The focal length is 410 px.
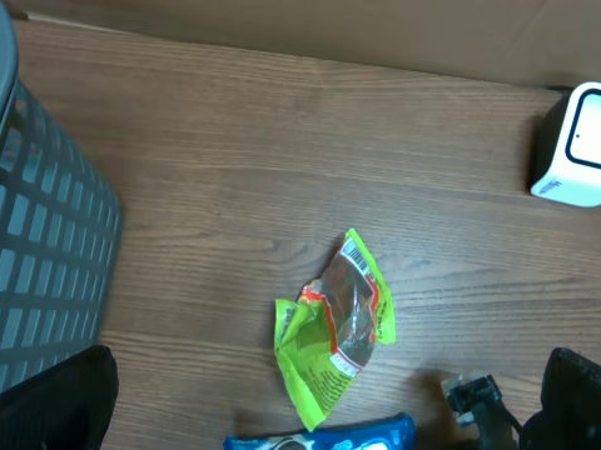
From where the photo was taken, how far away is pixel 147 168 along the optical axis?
1.675ft

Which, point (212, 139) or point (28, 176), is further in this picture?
point (212, 139)

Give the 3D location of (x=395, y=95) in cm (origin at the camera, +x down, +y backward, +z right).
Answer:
(-17.2, -53.3, 12.6)

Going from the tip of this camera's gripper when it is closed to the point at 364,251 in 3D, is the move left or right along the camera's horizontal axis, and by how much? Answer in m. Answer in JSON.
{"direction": "right", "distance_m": 0.066}

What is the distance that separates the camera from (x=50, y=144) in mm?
315

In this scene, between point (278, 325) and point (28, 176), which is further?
point (278, 325)

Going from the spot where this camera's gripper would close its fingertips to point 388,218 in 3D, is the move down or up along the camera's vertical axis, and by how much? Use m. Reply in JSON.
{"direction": "up", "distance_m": 0.042}

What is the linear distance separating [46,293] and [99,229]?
0.100 m

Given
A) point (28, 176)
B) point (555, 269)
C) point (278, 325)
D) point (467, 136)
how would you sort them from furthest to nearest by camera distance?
point (467, 136) > point (555, 269) > point (278, 325) > point (28, 176)

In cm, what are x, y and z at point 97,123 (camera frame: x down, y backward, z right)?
(-12.8, -52.6, -25.5)

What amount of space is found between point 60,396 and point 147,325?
412 millimetres

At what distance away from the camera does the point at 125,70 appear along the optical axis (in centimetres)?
54.5

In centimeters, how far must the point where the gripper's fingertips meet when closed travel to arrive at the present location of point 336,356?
31.3

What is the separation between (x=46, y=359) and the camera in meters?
0.345

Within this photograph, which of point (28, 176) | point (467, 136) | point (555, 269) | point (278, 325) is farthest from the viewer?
point (467, 136)

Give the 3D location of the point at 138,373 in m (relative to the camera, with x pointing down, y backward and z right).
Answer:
(0.162, -0.451, -0.176)

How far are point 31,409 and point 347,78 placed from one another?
1.743 ft

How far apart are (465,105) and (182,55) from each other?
15.06 inches

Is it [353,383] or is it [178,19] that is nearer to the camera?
[353,383]

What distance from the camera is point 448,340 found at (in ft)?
1.490

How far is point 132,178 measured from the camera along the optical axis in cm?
50.7

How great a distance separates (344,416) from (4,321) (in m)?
0.324

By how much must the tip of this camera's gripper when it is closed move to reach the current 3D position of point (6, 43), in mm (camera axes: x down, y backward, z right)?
(-138, -147, -173)

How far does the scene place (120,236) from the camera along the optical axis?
0.485 metres

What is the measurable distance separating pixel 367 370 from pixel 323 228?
17.0 centimetres

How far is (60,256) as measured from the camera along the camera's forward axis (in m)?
0.349

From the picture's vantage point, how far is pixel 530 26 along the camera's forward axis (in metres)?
0.445
